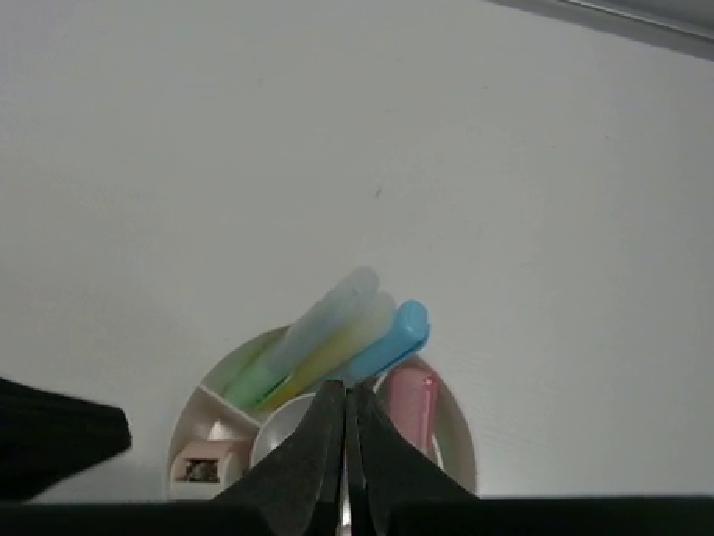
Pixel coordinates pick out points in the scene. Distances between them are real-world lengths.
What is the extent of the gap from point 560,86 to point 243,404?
1.227 ft

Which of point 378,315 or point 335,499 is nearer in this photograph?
point 335,499

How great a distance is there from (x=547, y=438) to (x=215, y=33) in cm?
40.3

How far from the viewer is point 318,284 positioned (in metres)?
0.42

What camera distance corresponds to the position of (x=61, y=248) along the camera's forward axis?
42.0 centimetres

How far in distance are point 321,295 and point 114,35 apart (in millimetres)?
282

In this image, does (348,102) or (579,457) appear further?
(348,102)

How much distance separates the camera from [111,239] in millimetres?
425

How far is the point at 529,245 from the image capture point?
0.45 meters

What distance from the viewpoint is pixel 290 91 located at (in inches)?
19.29

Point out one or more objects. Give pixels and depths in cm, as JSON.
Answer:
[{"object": "small pale block", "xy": [201, 466], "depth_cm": 28.5}]

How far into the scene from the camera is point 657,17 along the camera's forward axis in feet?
1.88

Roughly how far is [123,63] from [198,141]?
0.10m

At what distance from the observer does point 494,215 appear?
1.486 feet

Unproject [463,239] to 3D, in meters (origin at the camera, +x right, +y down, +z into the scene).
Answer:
(0.076, -0.020, 0.443)

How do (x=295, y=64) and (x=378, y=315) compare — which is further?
(x=295, y=64)

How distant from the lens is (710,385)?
1.340 feet

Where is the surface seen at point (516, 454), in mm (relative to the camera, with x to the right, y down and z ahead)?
(101, 118, 381)
